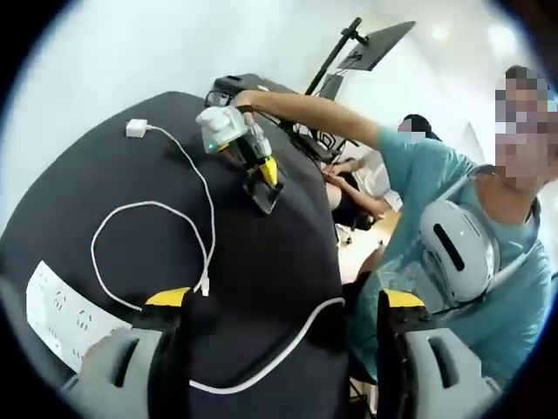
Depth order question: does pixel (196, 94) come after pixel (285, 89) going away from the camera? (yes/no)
No.
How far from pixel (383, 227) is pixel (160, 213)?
254.3 cm.
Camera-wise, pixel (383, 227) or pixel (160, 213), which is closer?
Pixel (160, 213).
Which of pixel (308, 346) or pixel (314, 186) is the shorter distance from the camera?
Pixel (308, 346).
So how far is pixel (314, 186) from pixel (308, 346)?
40.0 cm.
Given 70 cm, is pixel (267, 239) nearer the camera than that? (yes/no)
Yes.
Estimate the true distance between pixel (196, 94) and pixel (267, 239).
98.8 cm.
